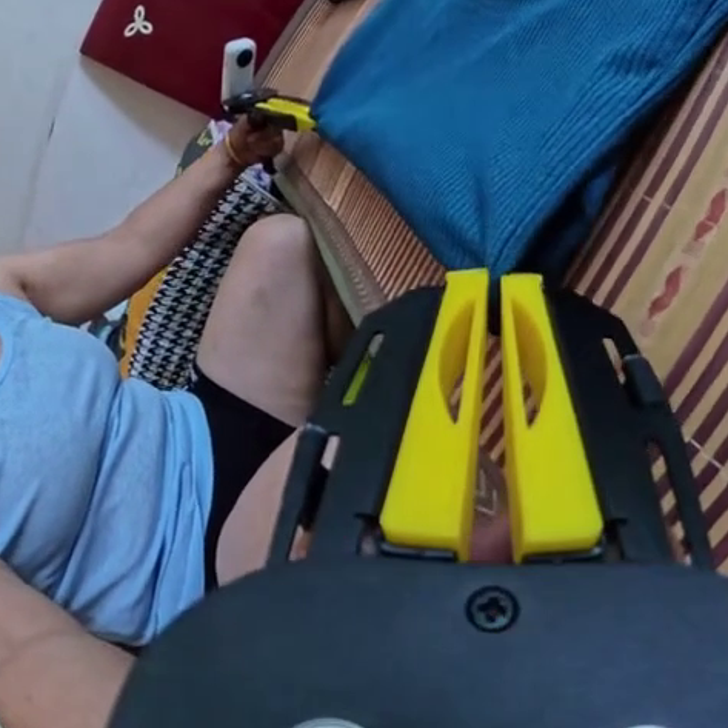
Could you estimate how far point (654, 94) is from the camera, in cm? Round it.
18

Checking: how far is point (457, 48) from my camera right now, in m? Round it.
0.41

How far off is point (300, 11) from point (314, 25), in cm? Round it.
10

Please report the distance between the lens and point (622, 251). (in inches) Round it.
9

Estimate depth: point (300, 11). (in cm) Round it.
129

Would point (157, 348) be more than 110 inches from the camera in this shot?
no

